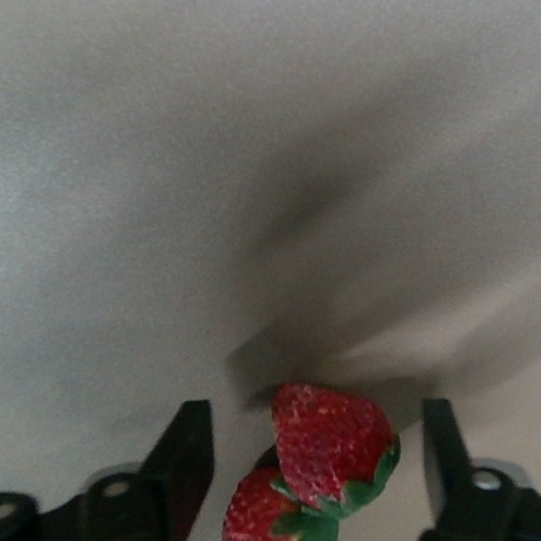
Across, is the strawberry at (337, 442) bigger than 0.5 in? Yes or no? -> yes
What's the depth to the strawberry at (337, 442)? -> 5.8 in
